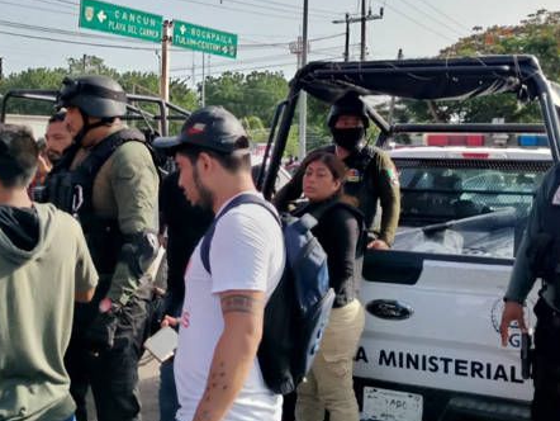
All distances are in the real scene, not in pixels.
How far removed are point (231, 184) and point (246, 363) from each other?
1.65 feet

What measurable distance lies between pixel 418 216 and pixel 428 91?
759mm

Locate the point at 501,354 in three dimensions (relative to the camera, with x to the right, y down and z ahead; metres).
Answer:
(0.97, 0.62, 3.45)

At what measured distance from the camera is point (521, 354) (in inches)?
129

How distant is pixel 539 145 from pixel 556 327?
2247 millimetres

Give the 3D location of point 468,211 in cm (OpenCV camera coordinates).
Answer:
(108, 0, 444)

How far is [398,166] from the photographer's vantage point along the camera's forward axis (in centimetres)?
469

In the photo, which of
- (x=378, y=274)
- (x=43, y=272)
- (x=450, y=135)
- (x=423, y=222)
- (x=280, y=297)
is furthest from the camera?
(x=450, y=135)

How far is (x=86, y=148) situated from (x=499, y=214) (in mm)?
2180

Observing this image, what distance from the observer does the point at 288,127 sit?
4.34 m

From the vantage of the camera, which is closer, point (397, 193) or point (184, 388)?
point (184, 388)

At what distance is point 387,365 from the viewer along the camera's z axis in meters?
3.71

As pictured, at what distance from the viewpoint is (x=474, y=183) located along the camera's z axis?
4.47 m

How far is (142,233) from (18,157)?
79 centimetres

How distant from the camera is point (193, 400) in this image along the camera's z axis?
212 cm

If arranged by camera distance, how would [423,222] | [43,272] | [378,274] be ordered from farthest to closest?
[423,222] → [378,274] → [43,272]

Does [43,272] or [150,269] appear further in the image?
[150,269]

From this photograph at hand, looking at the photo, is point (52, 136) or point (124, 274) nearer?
point (124, 274)

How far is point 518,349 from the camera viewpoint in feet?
11.2

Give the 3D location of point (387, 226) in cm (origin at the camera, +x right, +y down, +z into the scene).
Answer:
(57, 8, 410)

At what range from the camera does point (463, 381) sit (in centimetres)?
352

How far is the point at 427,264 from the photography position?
361 cm

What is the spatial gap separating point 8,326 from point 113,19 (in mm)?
17856
